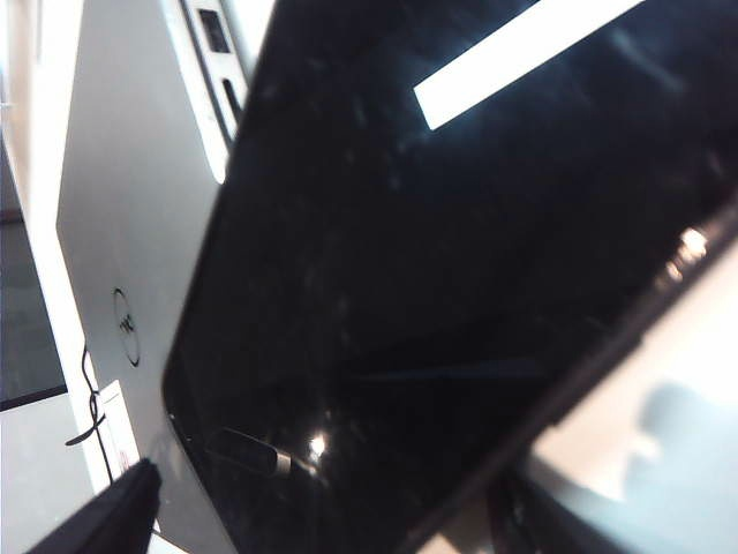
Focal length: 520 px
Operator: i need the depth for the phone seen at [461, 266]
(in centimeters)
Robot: 8.3 cm
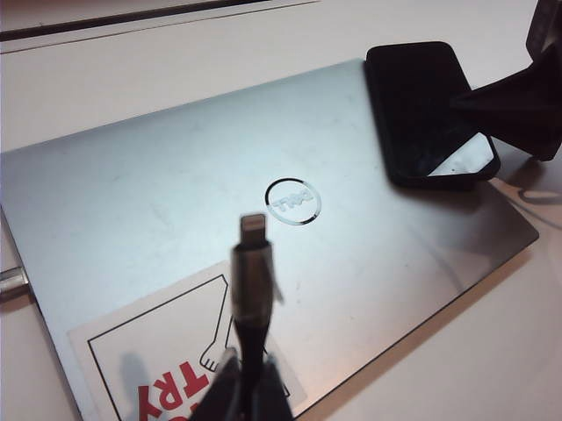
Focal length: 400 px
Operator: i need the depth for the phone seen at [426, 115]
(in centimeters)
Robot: 35.1 cm
